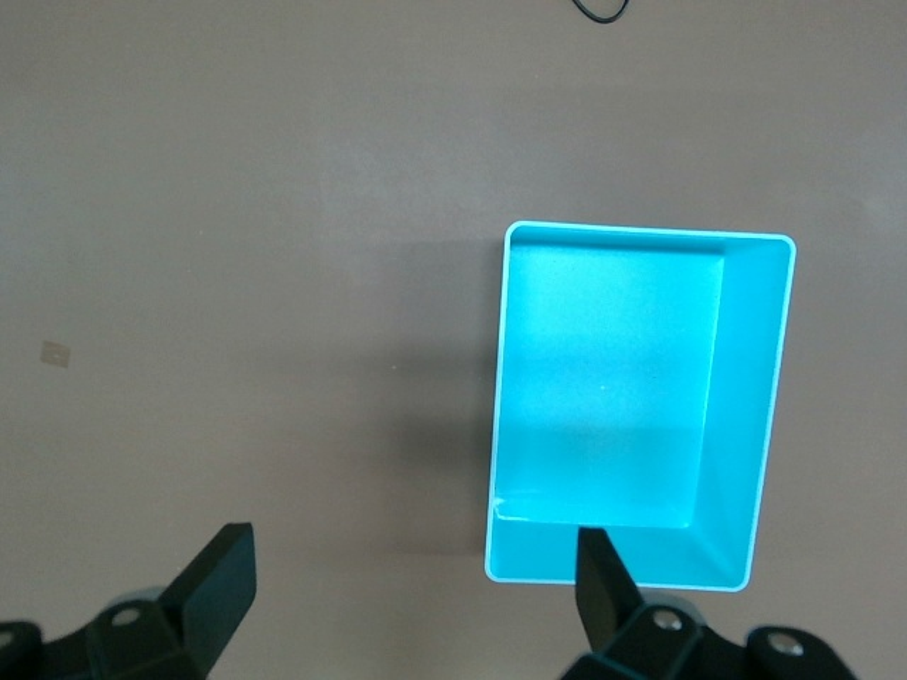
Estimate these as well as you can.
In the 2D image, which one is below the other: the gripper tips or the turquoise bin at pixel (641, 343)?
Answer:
the gripper tips
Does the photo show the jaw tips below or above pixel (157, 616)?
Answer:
above
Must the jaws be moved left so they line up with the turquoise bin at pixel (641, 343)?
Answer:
no
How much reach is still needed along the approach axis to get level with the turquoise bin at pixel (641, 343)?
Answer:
~39.5cm
